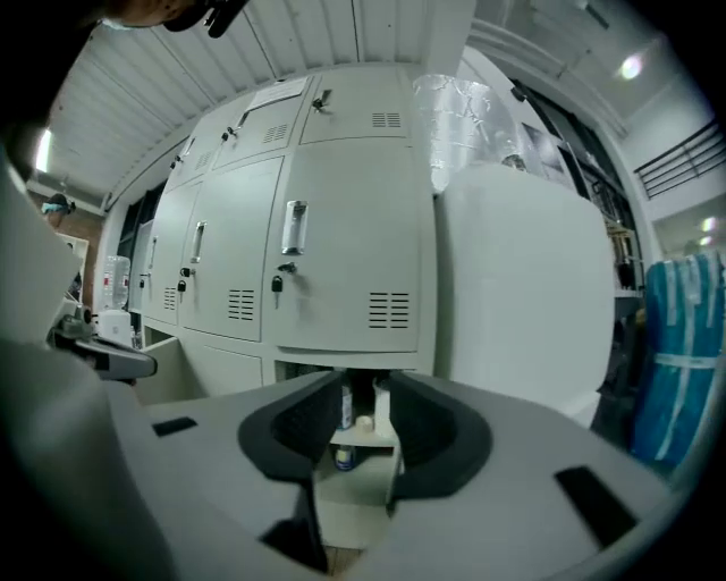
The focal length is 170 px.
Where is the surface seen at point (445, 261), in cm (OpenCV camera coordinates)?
(16.3, -5.2, 31.7)

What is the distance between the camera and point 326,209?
29.7 centimetres

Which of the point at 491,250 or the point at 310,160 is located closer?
the point at 491,250

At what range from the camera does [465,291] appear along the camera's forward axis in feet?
0.872

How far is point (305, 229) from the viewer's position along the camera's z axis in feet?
0.953

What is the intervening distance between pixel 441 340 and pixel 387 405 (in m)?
0.189

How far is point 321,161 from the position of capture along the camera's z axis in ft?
1.016

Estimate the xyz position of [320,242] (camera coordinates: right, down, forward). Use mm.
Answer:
(-74, -80, 291)

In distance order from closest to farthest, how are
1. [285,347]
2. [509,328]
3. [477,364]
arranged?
[509,328], [477,364], [285,347]

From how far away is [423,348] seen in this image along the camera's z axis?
10.74 inches

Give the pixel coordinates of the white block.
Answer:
[522,283]

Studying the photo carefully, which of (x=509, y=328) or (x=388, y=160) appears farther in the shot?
(x=388, y=160)

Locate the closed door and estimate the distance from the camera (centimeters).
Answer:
(339,260), 28.6 centimeters

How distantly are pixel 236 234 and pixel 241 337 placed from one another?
220mm

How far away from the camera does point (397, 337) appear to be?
0.902 feet

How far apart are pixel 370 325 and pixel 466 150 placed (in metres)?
0.513

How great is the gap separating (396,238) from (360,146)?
23.0cm

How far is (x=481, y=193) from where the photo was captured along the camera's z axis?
0.716 ft

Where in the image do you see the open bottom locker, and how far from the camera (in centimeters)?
[353,438], 33.1 centimeters

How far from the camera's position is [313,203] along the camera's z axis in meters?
0.299
